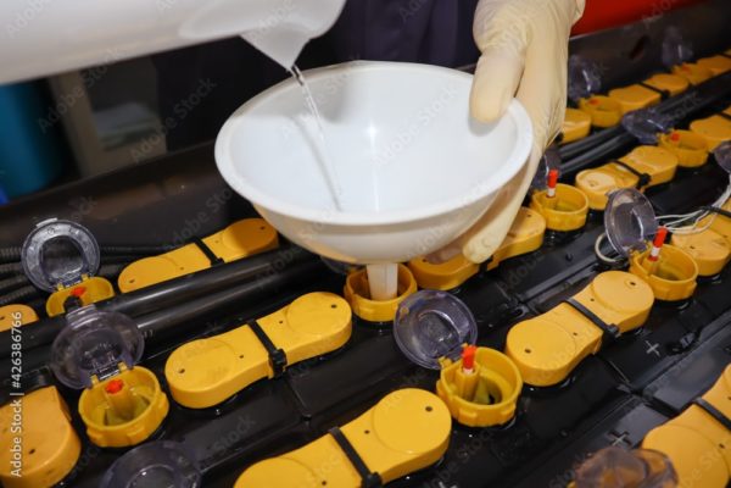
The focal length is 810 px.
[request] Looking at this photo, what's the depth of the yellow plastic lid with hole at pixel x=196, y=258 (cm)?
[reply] I'd say 48.0 cm.
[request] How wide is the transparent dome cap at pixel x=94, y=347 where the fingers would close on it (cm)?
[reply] Roughly 4.7 cm.
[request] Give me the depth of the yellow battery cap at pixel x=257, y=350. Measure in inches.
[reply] Its depth is about 16.6 in.
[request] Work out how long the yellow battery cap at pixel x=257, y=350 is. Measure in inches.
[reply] 4.0 in or so.
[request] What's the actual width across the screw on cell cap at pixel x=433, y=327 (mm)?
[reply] Somewhere near 44 mm.
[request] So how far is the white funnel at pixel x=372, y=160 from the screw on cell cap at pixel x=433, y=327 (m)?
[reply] Roughly 0.095 m.
